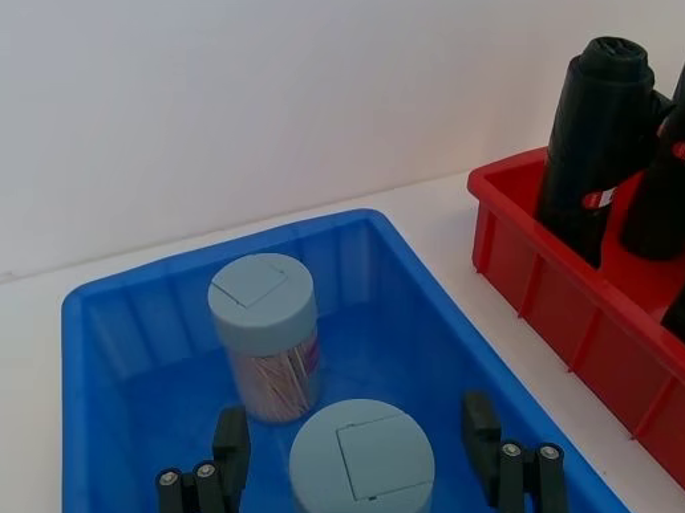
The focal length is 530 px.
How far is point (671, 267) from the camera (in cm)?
35.3
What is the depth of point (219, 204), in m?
0.40
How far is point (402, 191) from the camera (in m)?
0.45
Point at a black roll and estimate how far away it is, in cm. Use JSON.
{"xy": [609, 113], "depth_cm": 24.0}
